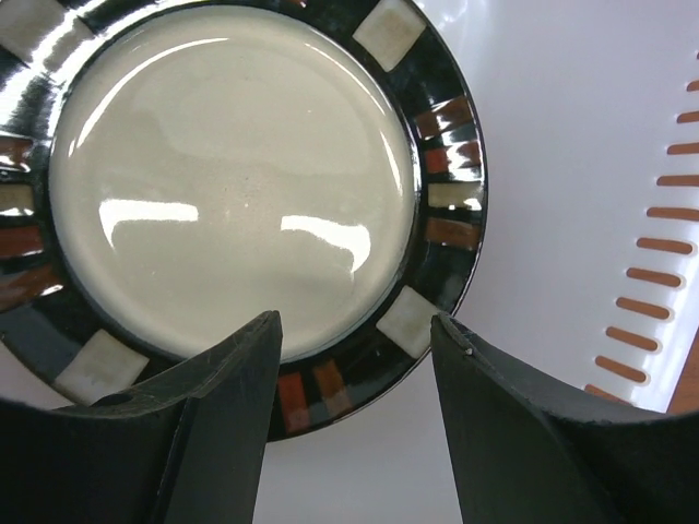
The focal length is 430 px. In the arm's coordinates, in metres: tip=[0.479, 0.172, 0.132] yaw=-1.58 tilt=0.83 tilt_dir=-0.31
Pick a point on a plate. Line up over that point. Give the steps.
Plate: at (125, 273)
Going straight down, the gripper lands at: (315, 294)
Error right in the image ~ -0.084 m
Error up in the image ~ 0.011 m
Image right, in the arm's axes = (cos(yaw), sin(yaw)) = (cos(-1.58), sin(-1.58)) = (-0.009, -1.000)
Image up, in the arm's axes = (-sin(yaw), cos(yaw)) = (1.000, -0.009)
Move = error right * image right + error up * image up = -0.084 * (-0.009, -1.000) + 0.011 * (1.000, -0.009) = (0.012, 0.084) m
Goal = tip + move = (0.479, 0.172) + (0.012, 0.084) = (0.491, 0.256) m
Distance to move = sqrt(0.012**2 + 0.084**2) = 0.085 m
Lined up to begin with (within 0.02 m)? 0.085 >= 0.02, so no
